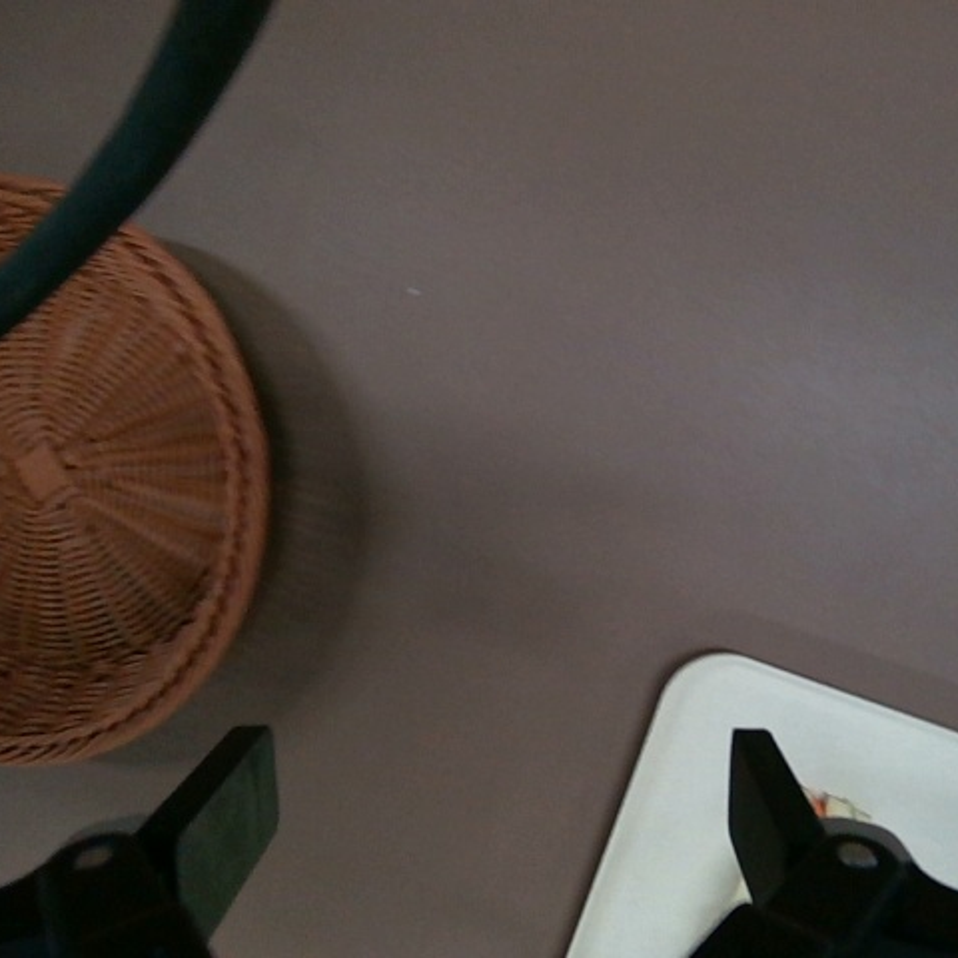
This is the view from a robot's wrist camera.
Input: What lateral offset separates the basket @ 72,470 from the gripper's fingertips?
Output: It comes to 9.9 in to the left.
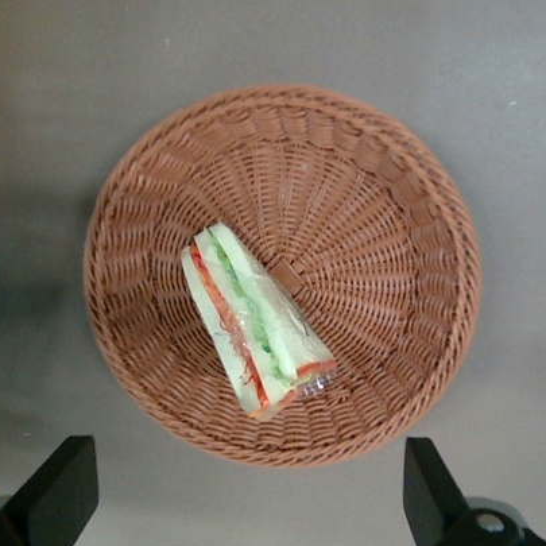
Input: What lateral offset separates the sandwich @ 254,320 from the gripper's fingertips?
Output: It comes to 0.5 in to the left.
